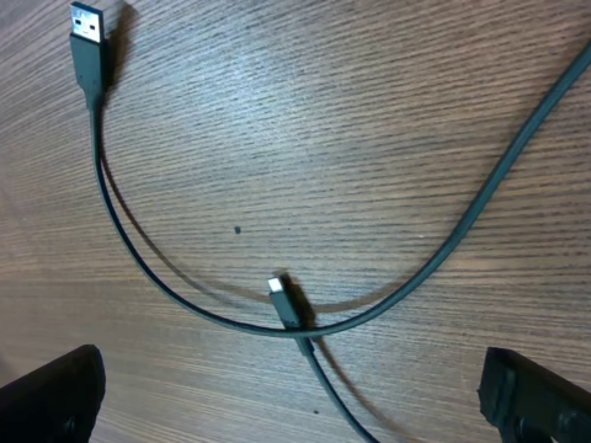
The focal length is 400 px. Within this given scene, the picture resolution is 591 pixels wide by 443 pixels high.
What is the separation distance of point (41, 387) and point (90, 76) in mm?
155

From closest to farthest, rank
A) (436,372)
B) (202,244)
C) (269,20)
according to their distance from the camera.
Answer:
(269,20) < (436,372) < (202,244)

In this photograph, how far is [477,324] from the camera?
15.1cm

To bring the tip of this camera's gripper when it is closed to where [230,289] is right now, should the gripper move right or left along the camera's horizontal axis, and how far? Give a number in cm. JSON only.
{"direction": "left", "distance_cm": 3.4}

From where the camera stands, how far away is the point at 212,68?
0.534 ft

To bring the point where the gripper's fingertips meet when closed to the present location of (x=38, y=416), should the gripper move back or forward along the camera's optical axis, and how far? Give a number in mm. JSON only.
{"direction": "back", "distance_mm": 24}

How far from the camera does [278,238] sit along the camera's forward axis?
180mm

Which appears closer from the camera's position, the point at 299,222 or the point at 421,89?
the point at 421,89

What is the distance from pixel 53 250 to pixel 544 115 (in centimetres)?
29.4

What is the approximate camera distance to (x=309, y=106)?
15.0 cm

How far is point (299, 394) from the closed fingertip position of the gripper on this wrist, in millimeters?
133

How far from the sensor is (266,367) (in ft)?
0.715

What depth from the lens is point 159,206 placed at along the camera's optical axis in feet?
0.683

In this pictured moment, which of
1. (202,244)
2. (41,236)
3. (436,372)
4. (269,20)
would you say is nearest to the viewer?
(269,20)

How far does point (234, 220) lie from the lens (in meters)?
0.188

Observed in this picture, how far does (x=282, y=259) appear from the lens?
18.3 centimetres

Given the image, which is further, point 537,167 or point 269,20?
point 269,20

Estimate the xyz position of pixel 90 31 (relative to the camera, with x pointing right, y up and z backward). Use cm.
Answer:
(-8.8, 8.1, -17.0)

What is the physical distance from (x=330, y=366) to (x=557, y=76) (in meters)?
0.151

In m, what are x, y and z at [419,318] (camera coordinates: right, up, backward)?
(0.050, -0.039, -0.162)

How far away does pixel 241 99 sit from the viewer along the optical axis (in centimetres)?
16.1

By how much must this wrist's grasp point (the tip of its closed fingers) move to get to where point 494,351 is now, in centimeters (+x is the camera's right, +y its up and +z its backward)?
(4.6, 0.4, 0.3)

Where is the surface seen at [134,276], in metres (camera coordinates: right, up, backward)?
(-0.097, -0.033, -0.243)

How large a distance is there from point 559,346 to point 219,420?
205 mm

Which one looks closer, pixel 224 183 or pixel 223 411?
pixel 224 183

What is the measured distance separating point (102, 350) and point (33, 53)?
20.5cm

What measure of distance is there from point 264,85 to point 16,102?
0.170 metres
